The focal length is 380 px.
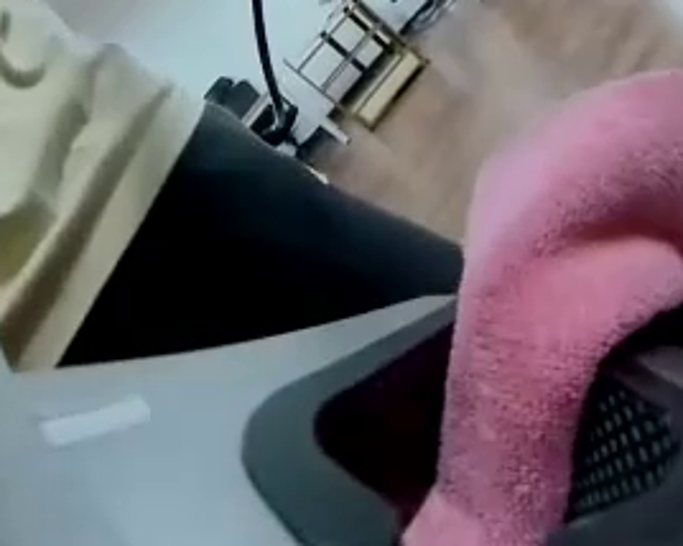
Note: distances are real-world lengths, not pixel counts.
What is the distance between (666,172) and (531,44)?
179.5cm

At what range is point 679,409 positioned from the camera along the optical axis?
0.057 m

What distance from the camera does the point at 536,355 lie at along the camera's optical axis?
7.3 cm

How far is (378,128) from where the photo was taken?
2576 millimetres

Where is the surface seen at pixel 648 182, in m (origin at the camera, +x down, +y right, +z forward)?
(-0.014, 0.060, 0.060)

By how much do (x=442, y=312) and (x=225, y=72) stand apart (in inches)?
163.01

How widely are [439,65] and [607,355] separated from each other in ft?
8.509

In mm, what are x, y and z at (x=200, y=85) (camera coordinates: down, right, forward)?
(-1664, -1485, 3662)

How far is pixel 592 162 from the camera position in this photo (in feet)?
0.219

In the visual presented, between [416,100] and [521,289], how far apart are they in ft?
7.968

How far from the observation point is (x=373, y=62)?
3.306 metres

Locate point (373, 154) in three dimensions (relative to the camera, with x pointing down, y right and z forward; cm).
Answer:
(-71.8, 17.2, 238.3)

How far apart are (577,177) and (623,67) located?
1231 mm

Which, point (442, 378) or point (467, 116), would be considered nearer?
point (442, 378)

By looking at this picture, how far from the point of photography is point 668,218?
0.060m

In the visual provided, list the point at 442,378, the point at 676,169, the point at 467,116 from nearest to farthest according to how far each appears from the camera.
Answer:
1. the point at 676,169
2. the point at 442,378
3. the point at 467,116

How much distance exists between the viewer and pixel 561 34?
1.185 m

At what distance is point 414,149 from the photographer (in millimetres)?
1913

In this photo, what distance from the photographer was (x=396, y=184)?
1.892 metres

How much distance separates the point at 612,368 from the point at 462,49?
8.094 ft

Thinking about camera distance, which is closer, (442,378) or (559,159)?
(559,159)

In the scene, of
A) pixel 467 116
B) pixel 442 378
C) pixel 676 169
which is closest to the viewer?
pixel 676 169
